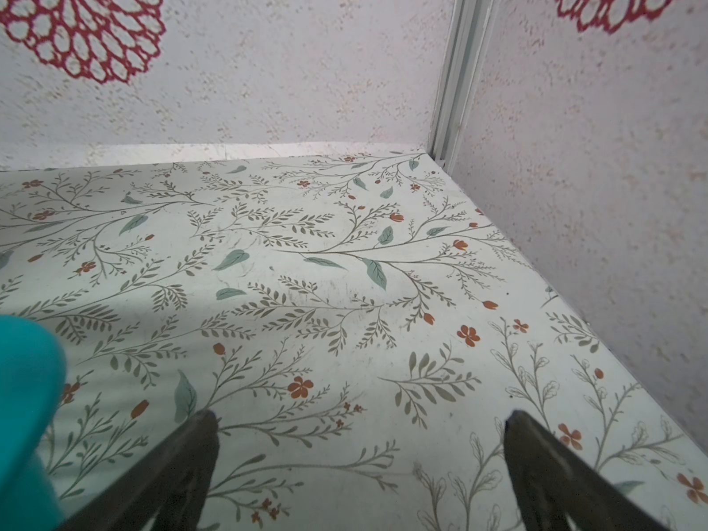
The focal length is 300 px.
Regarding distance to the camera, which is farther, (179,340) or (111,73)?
(111,73)

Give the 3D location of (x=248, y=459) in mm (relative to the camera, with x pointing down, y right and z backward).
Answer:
(98, -57, -164)

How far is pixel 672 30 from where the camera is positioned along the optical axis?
205 mm

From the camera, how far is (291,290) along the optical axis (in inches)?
9.90

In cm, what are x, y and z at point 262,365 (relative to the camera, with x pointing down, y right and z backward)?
(6.2, -6.1, -20.3)

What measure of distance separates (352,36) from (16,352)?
448mm

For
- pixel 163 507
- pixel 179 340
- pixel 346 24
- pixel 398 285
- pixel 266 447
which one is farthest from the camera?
pixel 346 24

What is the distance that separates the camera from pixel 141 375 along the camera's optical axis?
0.639 feet

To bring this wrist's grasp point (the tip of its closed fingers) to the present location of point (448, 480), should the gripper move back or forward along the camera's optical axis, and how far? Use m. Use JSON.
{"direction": "forward", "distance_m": 0.065}

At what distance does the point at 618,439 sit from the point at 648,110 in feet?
0.763

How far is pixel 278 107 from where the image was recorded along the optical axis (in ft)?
1.405

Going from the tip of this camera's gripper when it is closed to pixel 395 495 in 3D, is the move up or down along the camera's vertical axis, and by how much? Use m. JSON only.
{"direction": "down", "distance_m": 0.063}

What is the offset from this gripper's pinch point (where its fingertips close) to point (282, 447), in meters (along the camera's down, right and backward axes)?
(0.046, -0.041, -0.073)

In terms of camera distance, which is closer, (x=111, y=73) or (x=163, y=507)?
(x=163, y=507)

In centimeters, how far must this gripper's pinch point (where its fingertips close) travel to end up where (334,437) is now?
9.0

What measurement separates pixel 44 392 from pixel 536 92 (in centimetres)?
43.5

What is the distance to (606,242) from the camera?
0.886 feet

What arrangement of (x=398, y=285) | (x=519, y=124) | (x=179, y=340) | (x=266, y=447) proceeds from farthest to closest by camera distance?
(x=519, y=124) → (x=398, y=285) → (x=179, y=340) → (x=266, y=447)

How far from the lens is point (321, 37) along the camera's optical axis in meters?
0.388

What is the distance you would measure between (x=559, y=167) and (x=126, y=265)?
43.1 centimetres

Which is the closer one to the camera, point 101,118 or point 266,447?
point 266,447

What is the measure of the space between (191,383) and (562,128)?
15.53 inches

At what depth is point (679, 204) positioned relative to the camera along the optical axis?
215 millimetres

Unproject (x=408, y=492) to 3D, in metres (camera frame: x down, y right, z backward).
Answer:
(0.111, 0.029, -0.157)

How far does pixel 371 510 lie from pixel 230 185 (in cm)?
33.7

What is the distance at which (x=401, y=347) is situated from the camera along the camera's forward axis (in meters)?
0.217

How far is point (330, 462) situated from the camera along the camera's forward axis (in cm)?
16.5
